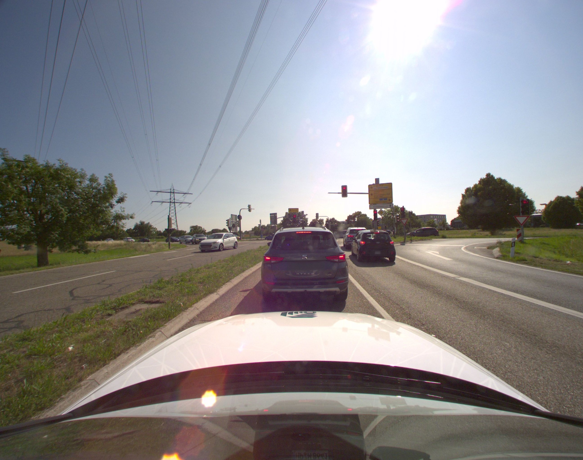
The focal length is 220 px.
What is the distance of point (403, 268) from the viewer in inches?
326

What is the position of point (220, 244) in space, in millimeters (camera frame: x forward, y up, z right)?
(17294, -1214, -5990)

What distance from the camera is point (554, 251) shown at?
507 inches

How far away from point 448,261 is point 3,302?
14.1 m

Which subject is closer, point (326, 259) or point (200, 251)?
point (326, 259)

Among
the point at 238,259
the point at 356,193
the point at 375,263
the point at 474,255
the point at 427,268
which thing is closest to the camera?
the point at 427,268

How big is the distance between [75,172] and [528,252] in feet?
82.1

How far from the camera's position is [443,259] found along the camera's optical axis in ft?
33.3

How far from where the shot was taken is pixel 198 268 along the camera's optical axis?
8.06m

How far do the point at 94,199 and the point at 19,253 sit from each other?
33.6 meters

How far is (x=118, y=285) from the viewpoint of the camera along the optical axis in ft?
20.5

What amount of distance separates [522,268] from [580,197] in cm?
4379

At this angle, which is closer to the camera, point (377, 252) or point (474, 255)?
point (377, 252)

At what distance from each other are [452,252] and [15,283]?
1925 cm

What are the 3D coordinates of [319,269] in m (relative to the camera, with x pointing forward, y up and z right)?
(4.03, -0.74, 0.44)

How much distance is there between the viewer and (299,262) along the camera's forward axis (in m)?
4.22

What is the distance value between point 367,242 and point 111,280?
382 inches

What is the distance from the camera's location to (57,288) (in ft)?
19.6

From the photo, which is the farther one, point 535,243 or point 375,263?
point 535,243

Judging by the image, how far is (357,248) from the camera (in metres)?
10.4

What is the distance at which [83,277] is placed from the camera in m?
7.68

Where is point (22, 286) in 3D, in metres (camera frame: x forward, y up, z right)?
(6.45, -1.69, -8.07)

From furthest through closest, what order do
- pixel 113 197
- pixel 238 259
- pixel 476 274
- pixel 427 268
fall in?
pixel 113 197 → pixel 238 259 → pixel 427 268 → pixel 476 274
